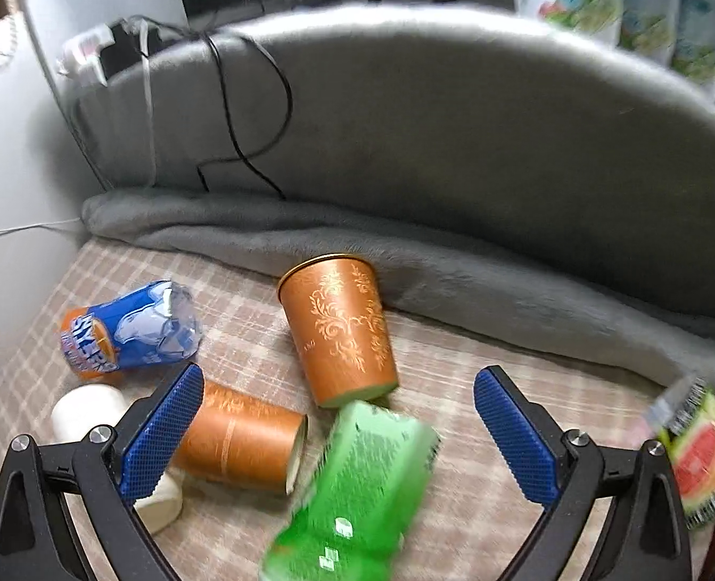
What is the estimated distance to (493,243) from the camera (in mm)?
226

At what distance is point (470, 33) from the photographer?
125 mm

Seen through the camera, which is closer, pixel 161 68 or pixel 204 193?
pixel 161 68

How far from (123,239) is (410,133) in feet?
1.199

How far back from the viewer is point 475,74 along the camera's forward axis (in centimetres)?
14.0

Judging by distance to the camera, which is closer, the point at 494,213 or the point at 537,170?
the point at 537,170

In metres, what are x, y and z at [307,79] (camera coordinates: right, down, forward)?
(-0.030, -0.133, 0.175)

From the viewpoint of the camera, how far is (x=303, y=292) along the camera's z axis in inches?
7.82

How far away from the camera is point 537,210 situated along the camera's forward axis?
19.0 centimetres

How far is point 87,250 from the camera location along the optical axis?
1.155ft

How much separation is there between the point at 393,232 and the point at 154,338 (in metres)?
0.190

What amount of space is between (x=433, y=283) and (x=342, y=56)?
160 mm

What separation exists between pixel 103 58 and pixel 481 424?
0.485 meters

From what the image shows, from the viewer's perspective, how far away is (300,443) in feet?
0.568

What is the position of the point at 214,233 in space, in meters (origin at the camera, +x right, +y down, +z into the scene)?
(-0.134, -0.053, 0.284)

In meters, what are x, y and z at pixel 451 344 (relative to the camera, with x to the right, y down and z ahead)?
(0.070, 0.040, 0.234)

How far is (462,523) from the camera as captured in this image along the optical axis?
0.519 feet

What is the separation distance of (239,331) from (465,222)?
197 millimetres

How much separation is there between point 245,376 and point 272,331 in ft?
0.142

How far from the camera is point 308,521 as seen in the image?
0.416 feet

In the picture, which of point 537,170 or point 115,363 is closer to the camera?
point 537,170

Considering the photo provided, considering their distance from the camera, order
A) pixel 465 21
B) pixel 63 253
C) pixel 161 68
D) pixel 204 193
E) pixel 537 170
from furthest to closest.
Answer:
pixel 63 253, pixel 204 193, pixel 161 68, pixel 537 170, pixel 465 21

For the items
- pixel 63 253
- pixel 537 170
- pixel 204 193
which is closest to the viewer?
pixel 537 170
